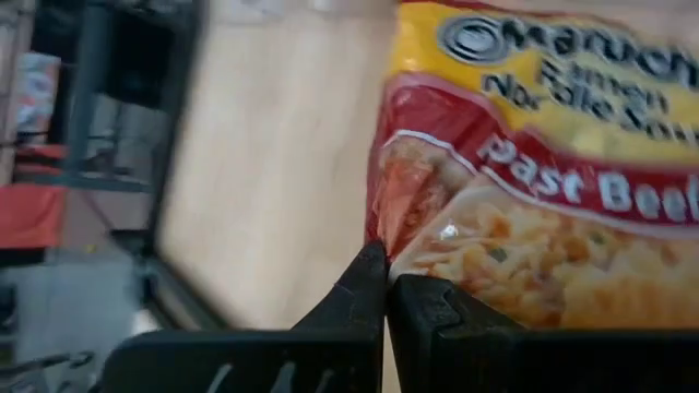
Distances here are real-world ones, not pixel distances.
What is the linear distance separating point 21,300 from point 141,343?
4.53m

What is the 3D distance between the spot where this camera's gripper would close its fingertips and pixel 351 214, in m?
0.17

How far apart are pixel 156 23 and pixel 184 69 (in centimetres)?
205.9

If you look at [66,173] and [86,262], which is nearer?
[66,173]

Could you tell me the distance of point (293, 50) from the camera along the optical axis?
340mm

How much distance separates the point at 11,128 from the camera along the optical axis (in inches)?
77.82

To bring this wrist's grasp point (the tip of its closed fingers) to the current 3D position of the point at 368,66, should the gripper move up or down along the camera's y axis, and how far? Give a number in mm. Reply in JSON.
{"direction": "up", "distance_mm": 124}

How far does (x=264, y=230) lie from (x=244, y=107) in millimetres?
142

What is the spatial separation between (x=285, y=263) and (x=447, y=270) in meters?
0.24

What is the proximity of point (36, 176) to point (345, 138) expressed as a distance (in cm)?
263.3

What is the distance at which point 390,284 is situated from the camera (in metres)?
0.08

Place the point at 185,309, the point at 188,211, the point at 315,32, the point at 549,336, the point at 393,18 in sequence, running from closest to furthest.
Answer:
1. the point at 549,336
2. the point at 393,18
3. the point at 315,32
4. the point at 185,309
5. the point at 188,211

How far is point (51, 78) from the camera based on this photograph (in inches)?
79.84

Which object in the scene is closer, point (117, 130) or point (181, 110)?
point (181, 110)

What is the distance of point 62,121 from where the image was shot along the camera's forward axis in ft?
6.92

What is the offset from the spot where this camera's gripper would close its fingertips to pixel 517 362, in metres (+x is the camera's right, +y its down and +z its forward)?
(0.007, -0.002, -0.074)

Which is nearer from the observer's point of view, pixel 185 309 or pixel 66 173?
pixel 185 309

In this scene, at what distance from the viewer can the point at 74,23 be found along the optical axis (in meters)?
1.99

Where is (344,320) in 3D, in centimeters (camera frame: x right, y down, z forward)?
(-0.1, 2.1, 6.1)

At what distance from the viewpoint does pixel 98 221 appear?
3.14 meters

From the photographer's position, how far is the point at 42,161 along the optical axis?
6.917 feet

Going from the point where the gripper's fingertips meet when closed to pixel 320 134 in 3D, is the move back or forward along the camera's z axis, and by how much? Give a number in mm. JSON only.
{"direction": "forward", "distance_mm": 197}

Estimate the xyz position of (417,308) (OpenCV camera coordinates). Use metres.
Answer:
(0.012, 0.021, 0.068)

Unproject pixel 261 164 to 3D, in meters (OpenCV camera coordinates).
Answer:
(-0.091, -0.035, 0.356)

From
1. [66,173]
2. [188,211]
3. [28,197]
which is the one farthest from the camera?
[28,197]

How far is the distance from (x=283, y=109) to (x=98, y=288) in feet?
11.60

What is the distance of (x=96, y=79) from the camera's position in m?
2.00
